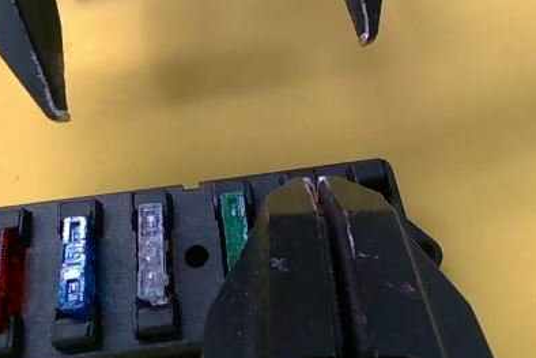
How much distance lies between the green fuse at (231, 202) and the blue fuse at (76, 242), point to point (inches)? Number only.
1.2
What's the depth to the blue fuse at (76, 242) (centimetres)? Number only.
10.5
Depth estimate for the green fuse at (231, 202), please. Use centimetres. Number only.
10.7
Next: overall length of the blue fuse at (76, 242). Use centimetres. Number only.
2.0
